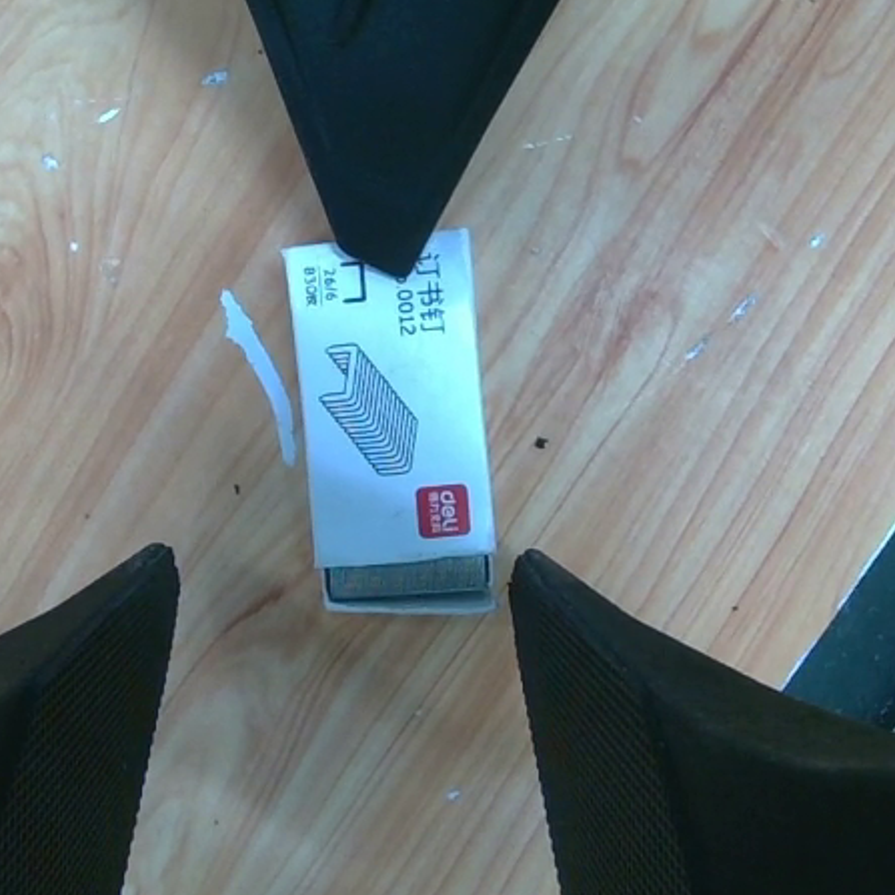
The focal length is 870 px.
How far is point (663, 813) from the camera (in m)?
0.077
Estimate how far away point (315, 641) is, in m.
0.162
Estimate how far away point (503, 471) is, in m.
0.157
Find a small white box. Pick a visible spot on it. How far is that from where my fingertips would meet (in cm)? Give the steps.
Where the fingertips would meet: at (341, 565), depth ≈ 14.9 cm
Small white box: at (385, 329), depth ≈ 14.8 cm
Forward = object depth - fingertip depth = 14.8 - 14.9 = -0.1 cm
Right of the fingertips ≈ 0.7 cm
Down from the fingertips ≈ -4.0 cm
Total distance = sqrt(forward^2 + right^2 + down^2) = sqrt((-0.1)^2 + 0.7^2 + (-4.0)^2) = 4.1 cm
